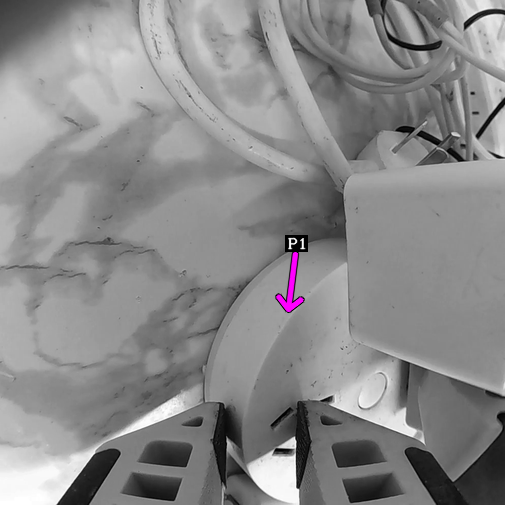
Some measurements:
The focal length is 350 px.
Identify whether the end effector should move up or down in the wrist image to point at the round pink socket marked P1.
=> Shift up, then it points at the round pink socket marked P1.
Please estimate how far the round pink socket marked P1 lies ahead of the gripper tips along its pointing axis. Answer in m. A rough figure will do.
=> Around 0.01 meters forward.
